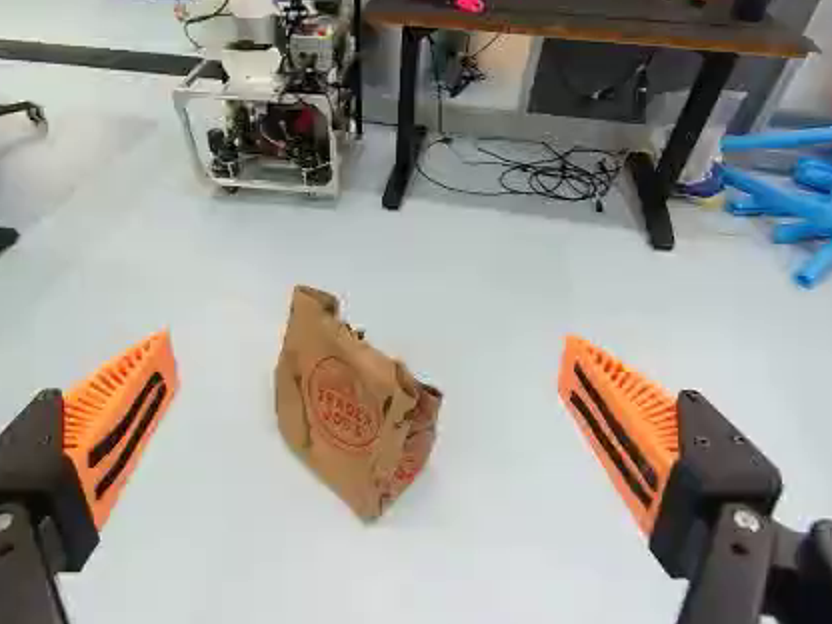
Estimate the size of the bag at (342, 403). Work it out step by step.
True size ≈ 34.4 cm
Edges: (280, 347), (418, 472)
Size in the image = √((418 - 280)² + (472 - 347)²) = 186 px
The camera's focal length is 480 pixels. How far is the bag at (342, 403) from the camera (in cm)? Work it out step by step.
Depth = focal length · true size / size in the image = 480 · 34.4 / 186 = 88.8 cm
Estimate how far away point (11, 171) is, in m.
1.776
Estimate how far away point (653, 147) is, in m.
1.821
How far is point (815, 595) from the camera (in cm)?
9.7
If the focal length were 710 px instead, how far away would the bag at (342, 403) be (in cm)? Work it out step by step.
Depth = focal length · true size / size in the image = 710 · 34.4 / 186 = 131.3 cm
